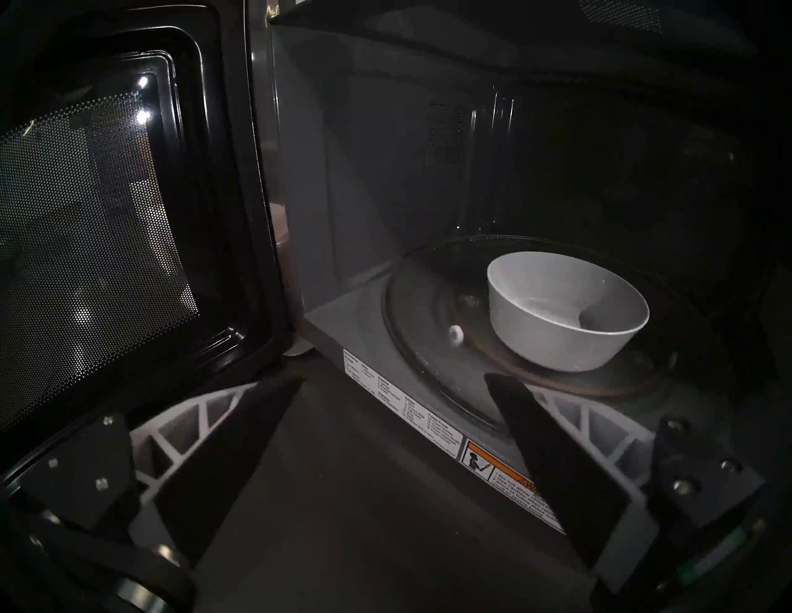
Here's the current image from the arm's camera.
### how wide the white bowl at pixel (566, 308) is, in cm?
9.7 cm

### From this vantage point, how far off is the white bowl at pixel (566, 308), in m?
0.261 m

